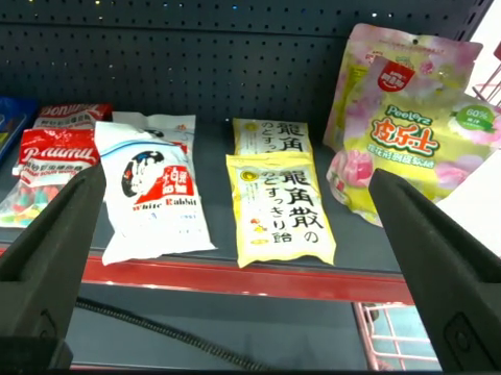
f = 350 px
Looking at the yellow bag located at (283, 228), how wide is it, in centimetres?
12.1 cm
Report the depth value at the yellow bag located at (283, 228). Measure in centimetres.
44.9 cm
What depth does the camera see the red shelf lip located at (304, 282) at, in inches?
17.1 in
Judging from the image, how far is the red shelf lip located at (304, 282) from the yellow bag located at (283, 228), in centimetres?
7.2 cm
